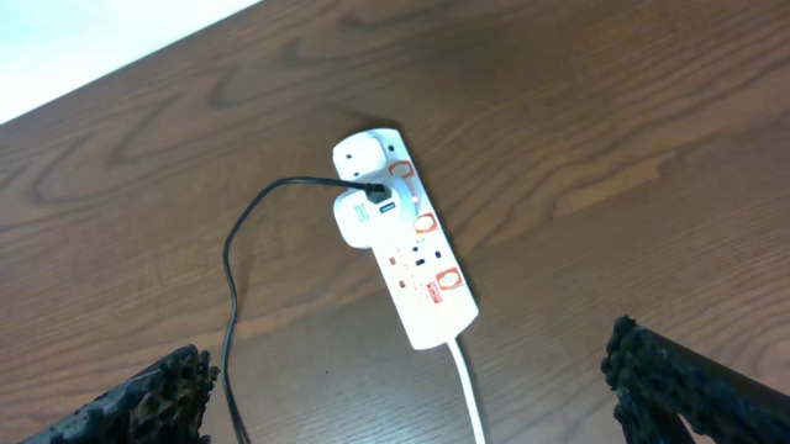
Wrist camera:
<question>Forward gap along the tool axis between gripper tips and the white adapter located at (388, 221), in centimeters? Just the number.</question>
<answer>23.2</answer>
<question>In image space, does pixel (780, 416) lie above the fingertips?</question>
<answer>no</answer>
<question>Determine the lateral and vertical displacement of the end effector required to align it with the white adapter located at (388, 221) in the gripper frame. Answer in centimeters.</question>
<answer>left by 0.4, down by 6.9</answer>
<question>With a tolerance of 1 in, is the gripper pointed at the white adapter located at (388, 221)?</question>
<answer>no</answer>
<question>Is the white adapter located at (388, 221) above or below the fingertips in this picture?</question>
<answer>above</answer>
